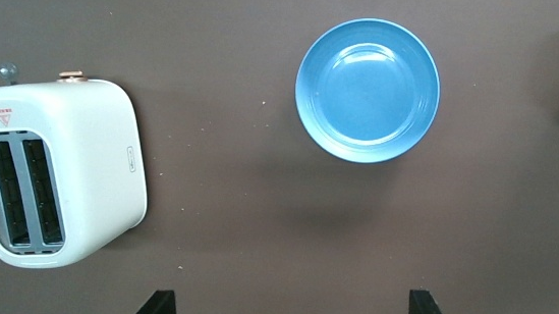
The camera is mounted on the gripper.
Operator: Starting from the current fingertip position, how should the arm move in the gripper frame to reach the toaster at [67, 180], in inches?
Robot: left: 11.0 in, up: 0.0 in and forward: 11.3 in
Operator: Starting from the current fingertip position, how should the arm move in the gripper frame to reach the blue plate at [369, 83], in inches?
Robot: right: 3.2 in, up: 4.7 in and forward: 16.1 in
